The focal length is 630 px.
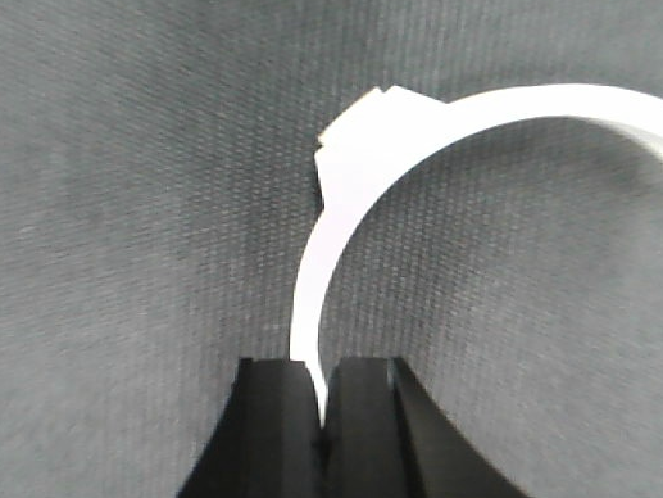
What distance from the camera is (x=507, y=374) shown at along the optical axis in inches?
6.62

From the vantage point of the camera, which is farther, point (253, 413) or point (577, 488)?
point (577, 488)

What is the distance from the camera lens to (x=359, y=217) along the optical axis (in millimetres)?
148

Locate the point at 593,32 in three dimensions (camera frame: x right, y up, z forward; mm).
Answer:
(61, 51, 149)

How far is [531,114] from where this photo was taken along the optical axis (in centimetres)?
14.8

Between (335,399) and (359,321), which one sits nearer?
(335,399)

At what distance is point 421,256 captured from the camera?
0.16m

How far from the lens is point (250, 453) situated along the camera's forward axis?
0.08 meters

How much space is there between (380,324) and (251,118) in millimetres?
61

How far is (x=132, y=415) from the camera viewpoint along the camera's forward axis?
166mm

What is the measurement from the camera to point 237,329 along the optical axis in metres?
0.16

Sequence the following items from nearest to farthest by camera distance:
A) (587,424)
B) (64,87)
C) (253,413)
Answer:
(253,413), (64,87), (587,424)

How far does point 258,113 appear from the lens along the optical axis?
15.1 centimetres

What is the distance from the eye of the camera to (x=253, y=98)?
150 mm

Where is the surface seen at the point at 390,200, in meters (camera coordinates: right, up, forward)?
(0.015, 0.012, 0.158)

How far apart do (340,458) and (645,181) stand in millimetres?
114

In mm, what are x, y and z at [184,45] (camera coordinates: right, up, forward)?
(-35, 48, 148)

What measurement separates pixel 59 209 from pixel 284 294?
59 mm

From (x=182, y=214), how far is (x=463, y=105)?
73 millimetres

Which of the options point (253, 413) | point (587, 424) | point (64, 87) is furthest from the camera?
point (587, 424)

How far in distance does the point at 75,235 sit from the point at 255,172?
47mm

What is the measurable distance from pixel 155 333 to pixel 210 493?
0.301 feet
